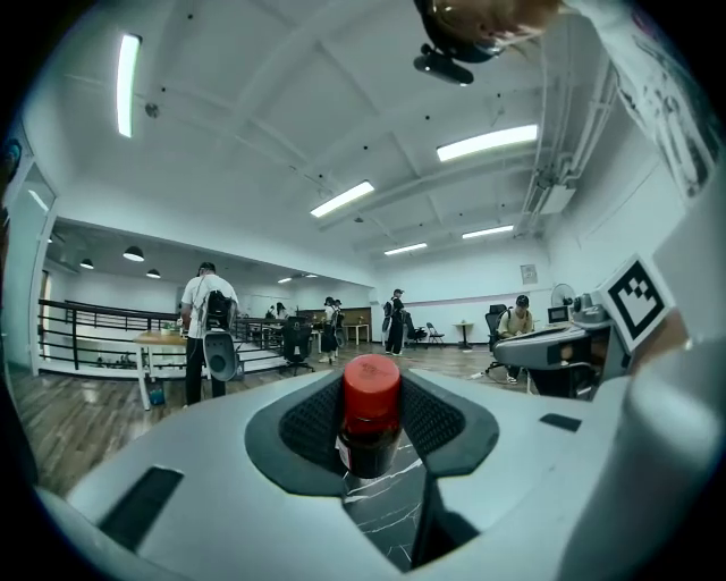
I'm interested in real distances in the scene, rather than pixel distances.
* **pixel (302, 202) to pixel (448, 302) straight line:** 5.11 m
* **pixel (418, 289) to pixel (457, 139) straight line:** 4.55 m
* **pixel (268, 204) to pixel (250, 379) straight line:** 3.53 m
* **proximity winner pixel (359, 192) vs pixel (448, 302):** pixel (359, 192)
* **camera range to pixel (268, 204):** 3.29 m
